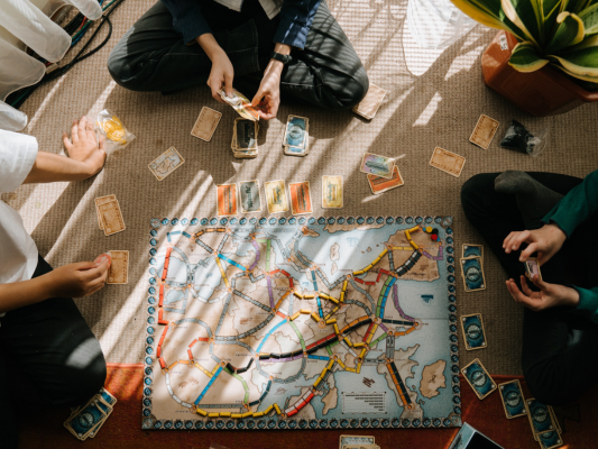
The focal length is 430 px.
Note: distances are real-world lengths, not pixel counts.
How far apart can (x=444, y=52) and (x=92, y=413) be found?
5.85 feet

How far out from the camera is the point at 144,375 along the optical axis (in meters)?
1.43

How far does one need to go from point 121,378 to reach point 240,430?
0.43m

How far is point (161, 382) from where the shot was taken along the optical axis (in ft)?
4.66

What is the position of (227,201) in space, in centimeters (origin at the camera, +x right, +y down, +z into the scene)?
(-25, -8, 152)

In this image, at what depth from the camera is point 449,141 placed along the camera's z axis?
154cm

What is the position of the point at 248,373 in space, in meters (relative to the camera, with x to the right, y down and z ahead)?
(-0.17, 0.49, 1.42)

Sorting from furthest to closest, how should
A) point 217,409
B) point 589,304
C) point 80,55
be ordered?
point 80,55 → point 217,409 → point 589,304

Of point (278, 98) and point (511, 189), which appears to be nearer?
point (511, 189)

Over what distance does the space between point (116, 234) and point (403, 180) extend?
1.04 meters

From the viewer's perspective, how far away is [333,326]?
143 centimetres

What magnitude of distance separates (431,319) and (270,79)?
966mm

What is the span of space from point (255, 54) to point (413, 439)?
1.37 meters

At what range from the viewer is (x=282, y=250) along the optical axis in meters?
1.48

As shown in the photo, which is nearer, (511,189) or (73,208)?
(511,189)

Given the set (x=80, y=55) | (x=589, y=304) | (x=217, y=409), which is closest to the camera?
(x=589, y=304)

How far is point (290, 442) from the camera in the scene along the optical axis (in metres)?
1.39

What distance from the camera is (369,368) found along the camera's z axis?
1.40 m

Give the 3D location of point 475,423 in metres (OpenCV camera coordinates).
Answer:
(0.58, 0.65, 1.39)

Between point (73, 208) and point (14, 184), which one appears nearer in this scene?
point (14, 184)

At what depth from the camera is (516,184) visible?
4.03ft

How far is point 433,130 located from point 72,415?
1.57 meters

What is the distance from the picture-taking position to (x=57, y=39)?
146 centimetres
